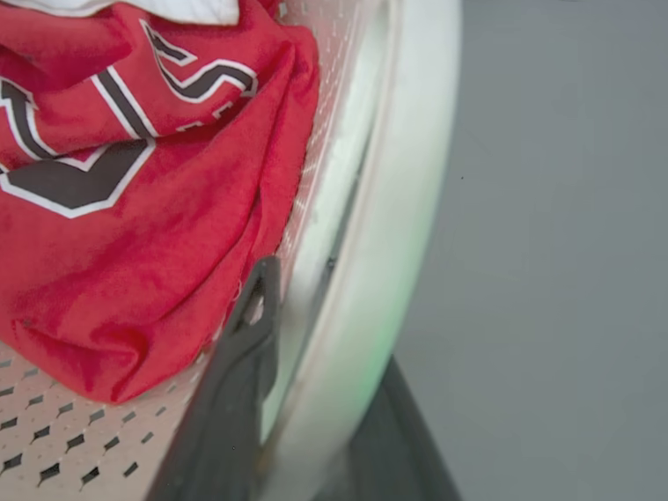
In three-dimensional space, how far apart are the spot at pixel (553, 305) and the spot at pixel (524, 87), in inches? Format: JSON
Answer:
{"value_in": 8.1}
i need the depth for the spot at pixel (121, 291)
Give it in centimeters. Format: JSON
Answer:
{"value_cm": 19.7}
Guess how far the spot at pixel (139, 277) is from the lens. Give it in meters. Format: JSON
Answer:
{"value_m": 0.199}
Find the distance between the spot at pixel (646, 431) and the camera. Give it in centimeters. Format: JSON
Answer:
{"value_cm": 40.7}
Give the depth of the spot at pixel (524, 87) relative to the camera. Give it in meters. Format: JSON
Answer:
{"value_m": 0.421}
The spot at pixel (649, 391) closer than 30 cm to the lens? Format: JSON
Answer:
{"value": false}
